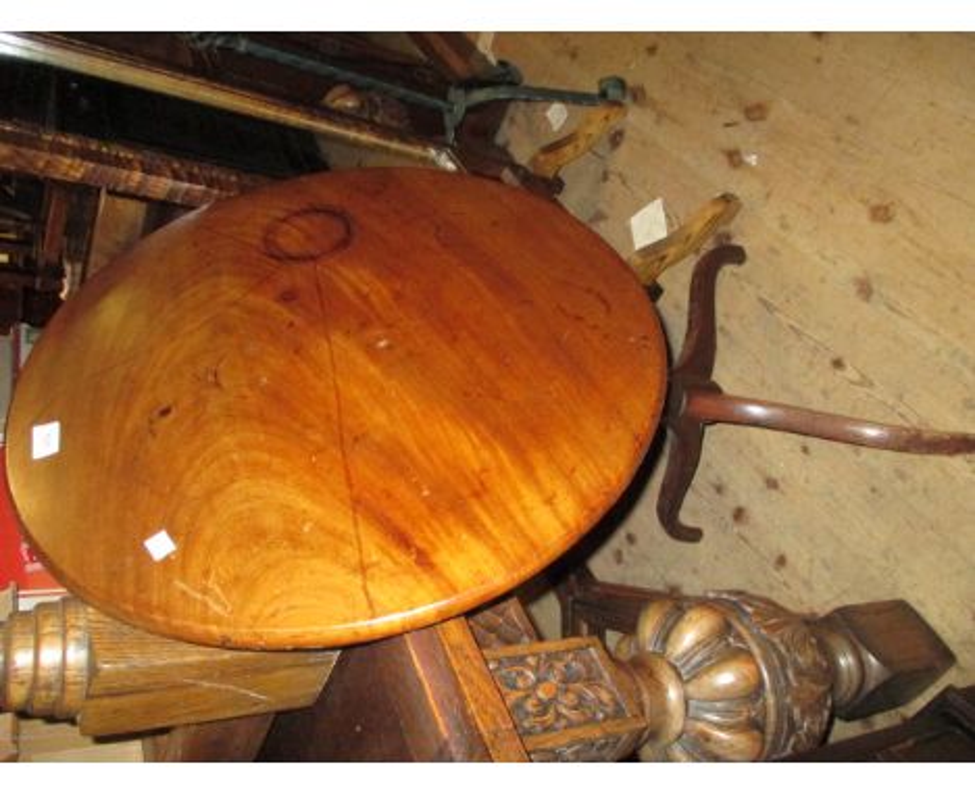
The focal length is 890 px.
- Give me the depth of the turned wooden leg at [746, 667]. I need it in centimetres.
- roughly 90.4 cm
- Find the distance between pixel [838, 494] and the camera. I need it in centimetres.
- roughly 119.1 cm
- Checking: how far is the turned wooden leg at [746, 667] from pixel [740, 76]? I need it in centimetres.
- roughly 89.5 cm
